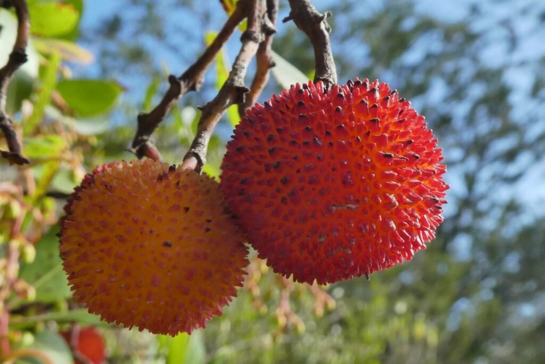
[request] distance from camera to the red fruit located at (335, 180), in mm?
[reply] 84 mm
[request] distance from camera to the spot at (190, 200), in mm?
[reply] 85 mm
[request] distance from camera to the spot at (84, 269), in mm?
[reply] 83 mm
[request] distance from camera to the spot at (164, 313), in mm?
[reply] 83 mm
